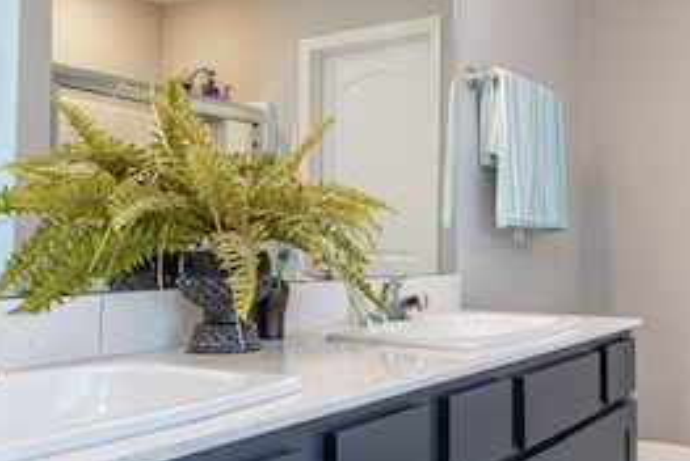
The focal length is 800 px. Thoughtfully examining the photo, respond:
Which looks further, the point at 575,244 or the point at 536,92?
the point at 575,244

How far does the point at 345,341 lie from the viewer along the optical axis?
4.93 feet

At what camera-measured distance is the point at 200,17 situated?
1.58m

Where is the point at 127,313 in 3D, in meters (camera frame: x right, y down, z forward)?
(-0.35, 0.14, 1.40)

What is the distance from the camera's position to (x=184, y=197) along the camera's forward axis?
1.31m

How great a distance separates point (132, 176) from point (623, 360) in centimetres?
111

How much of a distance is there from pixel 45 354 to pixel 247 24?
2.45 feet

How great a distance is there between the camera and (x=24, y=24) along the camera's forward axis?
4.30 ft

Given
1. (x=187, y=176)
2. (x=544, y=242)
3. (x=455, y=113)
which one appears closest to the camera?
(x=187, y=176)

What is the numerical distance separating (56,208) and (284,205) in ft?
1.14

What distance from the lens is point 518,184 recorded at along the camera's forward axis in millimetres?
2226

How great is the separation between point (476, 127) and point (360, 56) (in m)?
0.48

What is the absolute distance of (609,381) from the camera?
1666 millimetres

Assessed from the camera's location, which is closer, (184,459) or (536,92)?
(184,459)

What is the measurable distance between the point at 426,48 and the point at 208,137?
82cm

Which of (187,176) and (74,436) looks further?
(187,176)

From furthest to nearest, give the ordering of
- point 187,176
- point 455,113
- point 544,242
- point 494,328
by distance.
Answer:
point 544,242, point 455,113, point 494,328, point 187,176

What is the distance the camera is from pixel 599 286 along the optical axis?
9.21 feet

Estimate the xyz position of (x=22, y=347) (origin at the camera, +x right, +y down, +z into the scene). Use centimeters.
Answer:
(-46, 17, 126)

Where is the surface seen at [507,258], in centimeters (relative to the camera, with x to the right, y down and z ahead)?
(51, 9, 242)

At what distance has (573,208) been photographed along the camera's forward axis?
9.26ft

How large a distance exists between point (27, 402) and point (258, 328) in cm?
46

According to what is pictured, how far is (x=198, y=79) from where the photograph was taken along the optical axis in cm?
157
